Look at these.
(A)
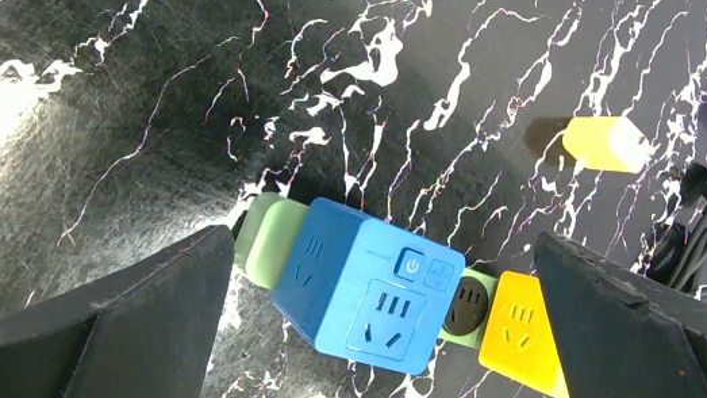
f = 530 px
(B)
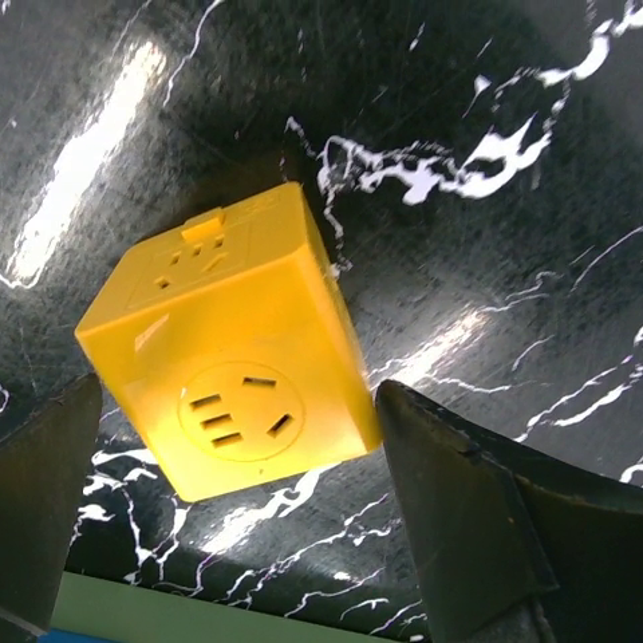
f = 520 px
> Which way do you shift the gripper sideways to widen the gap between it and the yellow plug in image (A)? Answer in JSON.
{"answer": "left"}
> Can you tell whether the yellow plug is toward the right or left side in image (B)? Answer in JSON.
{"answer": "left"}
